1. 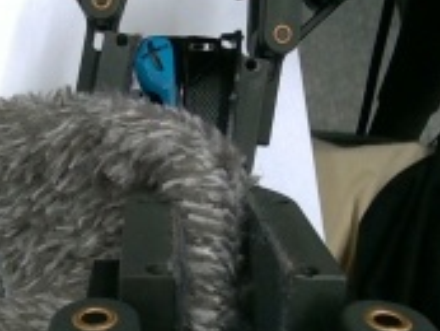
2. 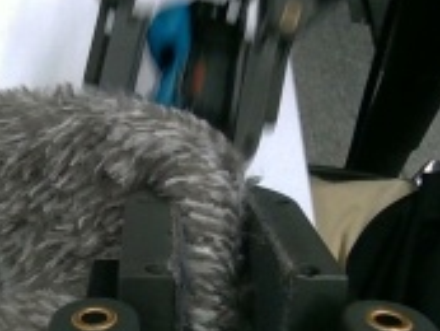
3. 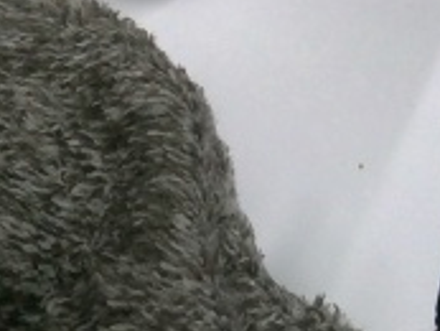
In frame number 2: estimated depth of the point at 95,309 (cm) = 7.0
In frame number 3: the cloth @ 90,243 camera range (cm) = 11.9
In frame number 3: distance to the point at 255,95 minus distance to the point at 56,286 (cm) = 8.1
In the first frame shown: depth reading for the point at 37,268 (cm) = 11.9
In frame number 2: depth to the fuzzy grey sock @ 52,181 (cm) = 12.3
